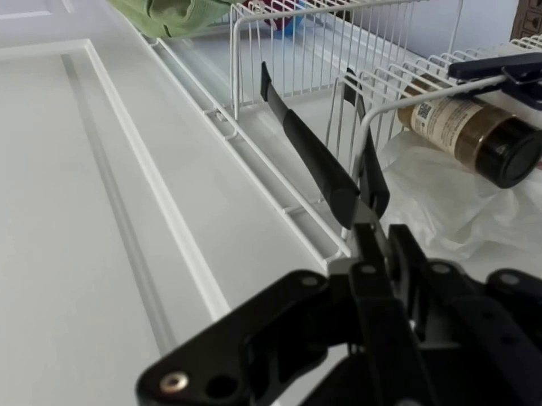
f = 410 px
The camera sees the white plastic bag @ 479,209 at a depth of 27.9 centimetres.
The camera sees the white door @ 84,198 at a depth of 37.3 centimetres.
The camera sees the brown spice bottle @ 473,132 at a depth of 26.4 centimetres.
The camera sees the dark blue clip @ 507,74 at a depth of 25.9 centimetres.
The camera sees the surface at 446,161 at a depth of 29.5 centimetres.
